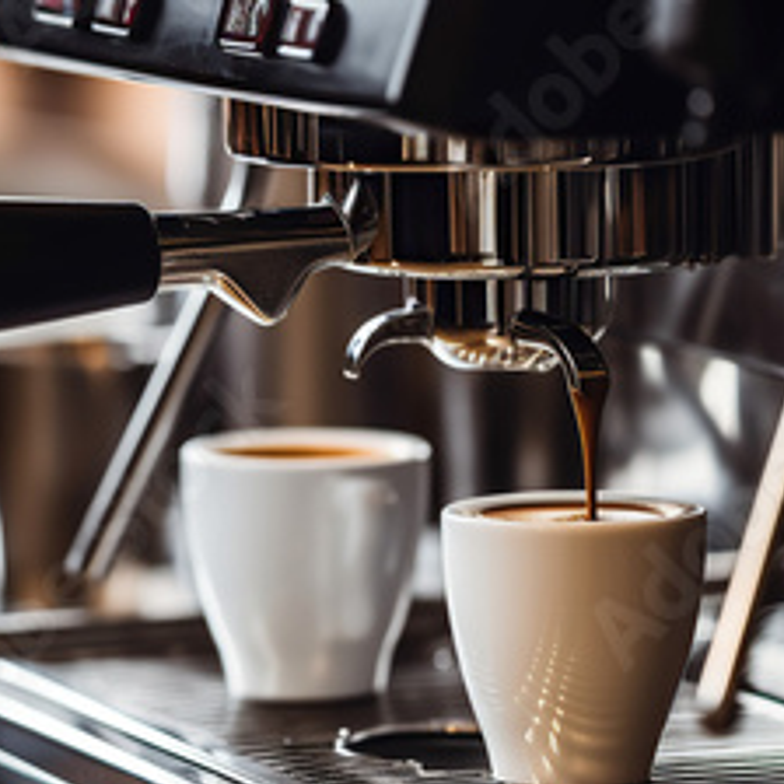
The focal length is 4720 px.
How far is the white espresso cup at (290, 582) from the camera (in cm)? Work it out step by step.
Edges: (302, 428), (302, 703)
True size ≈ 7.0 cm
Apparent size = 703 - 428 = 275 px
Distance = focal length × true size / apparent size = 4720 × 7.0 / 275 = 120.1 cm
